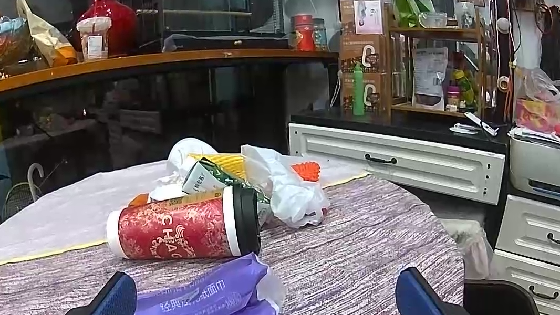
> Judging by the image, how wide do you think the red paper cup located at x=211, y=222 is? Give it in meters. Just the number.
0.069
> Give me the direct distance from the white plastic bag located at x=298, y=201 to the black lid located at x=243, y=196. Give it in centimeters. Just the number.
8.2
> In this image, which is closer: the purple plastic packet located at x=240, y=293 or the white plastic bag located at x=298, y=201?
purple plastic packet
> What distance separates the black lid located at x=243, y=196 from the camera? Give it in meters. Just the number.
0.351
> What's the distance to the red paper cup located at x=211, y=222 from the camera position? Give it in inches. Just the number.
13.3
